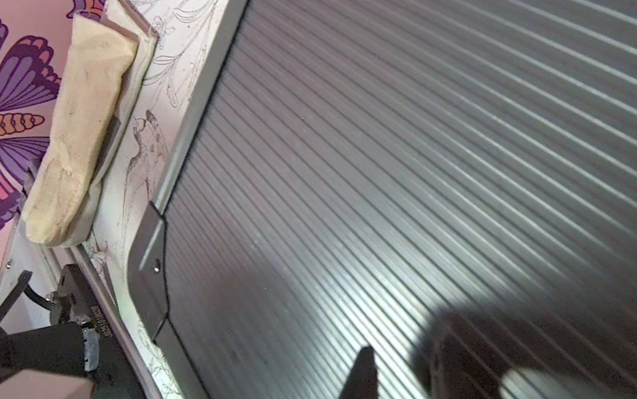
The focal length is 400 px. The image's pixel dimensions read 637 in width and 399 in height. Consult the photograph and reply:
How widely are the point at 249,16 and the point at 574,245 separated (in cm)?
13.6

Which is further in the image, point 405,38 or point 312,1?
point 312,1

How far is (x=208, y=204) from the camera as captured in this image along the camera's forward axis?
0.171 meters

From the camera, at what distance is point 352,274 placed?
0.121 meters

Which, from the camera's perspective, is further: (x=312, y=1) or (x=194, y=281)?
(x=194, y=281)

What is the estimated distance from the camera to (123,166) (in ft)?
1.527

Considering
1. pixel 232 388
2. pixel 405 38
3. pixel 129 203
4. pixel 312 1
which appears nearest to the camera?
pixel 405 38

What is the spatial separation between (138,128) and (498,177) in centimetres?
42.5

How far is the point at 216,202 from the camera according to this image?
0.168 meters

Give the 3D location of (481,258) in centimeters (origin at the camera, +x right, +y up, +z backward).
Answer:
(3.9, -1.3, -9.1)

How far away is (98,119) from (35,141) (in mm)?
248

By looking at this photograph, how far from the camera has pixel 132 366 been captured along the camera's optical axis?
0.433 metres

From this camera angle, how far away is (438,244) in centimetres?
10.0

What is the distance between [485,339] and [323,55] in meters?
0.092

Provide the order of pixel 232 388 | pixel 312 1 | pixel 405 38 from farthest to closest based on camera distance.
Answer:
pixel 232 388 → pixel 312 1 → pixel 405 38

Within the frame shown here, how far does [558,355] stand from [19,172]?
75.2 centimetres

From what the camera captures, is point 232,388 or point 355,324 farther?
point 232,388

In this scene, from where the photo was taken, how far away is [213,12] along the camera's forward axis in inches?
14.18

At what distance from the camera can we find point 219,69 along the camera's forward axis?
0.549 feet

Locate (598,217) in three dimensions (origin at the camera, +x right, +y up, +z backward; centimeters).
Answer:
(5.7, -0.4, -7.3)

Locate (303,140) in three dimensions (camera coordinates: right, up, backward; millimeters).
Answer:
(-4, 19, -136)

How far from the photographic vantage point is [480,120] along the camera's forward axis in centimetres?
9.1

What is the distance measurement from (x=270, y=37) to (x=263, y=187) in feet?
0.169
